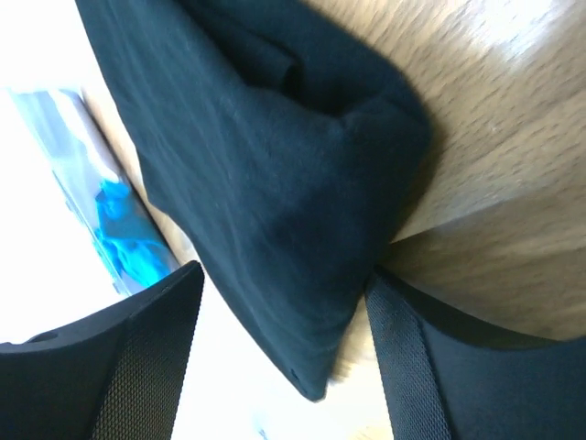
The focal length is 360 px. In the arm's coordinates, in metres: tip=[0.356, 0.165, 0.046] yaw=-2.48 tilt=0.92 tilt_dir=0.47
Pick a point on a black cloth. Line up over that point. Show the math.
Black cloth: at (279, 137)
Spot straight below the gripper: (290, 264)
Error right in the picture ≈ -0.003 m
Error up in the picture ≈ 0.058 m
Picture right, in the arm's axes = (cos(yaw), sin(yaw)) = (cos(-2.48), sin(-2.48)) = (-0.789, -0.614)
Picture up, in the arm's axes = (-sin(yaw), cos(yaw)) = (0.614, -0.789)
Move = error right · picture right + error up · picture up = -0.003 · (-0.789, -0.614) + 0.058 · (0.614, -0.789) = (0.038, -0.044) m
Target = tip + move = (0.356, 0.165) + (0.038, -0.044) = (0.394, 0.121) m
Distance to move = √(0.038² + (-0.044)²) = 0.058 m
Lined up to begin with (within 0.02 m)? 0.058 ≥ 0.02, so no
